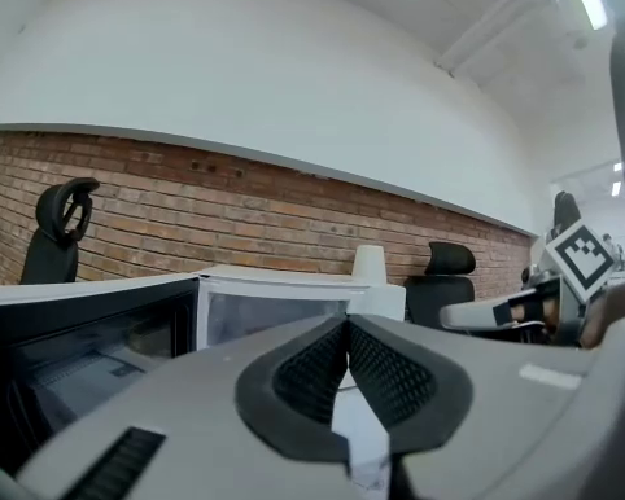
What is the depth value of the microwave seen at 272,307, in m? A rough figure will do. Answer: 0.63m.
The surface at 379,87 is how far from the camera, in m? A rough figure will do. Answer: 0.86m.
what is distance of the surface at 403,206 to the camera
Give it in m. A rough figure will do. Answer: 1.01m.
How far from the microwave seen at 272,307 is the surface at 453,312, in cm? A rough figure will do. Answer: 56cm.
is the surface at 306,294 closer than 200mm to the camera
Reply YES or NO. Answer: NO.
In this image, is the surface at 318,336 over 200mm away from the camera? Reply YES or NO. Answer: NO.
